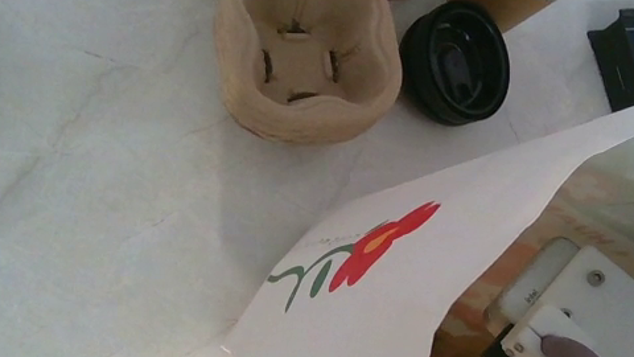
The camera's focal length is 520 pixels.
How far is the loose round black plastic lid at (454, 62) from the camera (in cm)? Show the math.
Real span ≈ 9.2 cm
Endpoints: (449, 1), (461, 125)
Span in pixels = sqrt((461 - 449)^2 + (125 - 1)^2) = 125 px
Depth = focal length * real span / span in pixels = 520 * 9.2 / 125 = 38.3 cm
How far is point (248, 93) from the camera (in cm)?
28.4
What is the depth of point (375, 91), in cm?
32.0
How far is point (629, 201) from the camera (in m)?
0.175
